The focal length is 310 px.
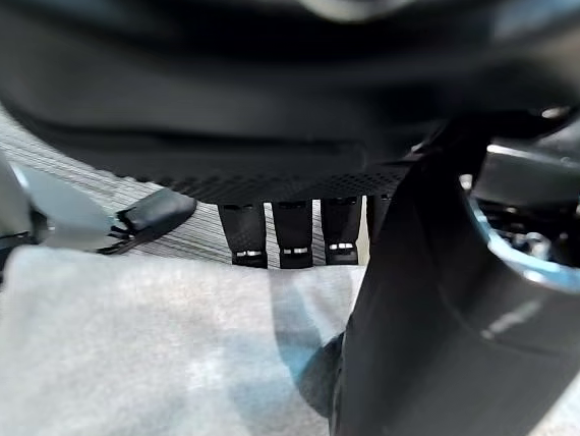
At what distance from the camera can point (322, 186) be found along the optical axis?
0.09 meters

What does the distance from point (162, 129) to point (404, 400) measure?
70mm

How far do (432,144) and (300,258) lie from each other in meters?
0.08

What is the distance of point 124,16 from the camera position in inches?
1.71

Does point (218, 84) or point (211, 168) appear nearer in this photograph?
point (218, 84)

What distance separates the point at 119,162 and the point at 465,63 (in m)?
0.07

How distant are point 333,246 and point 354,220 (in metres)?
0.01

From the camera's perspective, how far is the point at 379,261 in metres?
0.07

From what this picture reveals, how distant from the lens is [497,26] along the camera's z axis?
0.04 meters

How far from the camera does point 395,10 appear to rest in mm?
41

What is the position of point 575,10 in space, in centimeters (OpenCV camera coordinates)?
(3.6, -2.6, 3.7)

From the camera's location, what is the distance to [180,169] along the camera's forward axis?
7.2 centimetres

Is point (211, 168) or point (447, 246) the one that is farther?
point (211, 168)

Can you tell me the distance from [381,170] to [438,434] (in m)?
0.06

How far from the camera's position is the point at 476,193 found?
0.05 metres

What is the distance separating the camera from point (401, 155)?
6.4 centimetres

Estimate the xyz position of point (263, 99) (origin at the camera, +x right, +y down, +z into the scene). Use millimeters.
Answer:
(-4, -20, 52)

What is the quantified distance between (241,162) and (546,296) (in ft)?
0.19

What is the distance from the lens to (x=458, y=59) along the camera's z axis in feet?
0.14

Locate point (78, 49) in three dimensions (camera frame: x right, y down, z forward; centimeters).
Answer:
(-3.0, -2.4, 4.6)
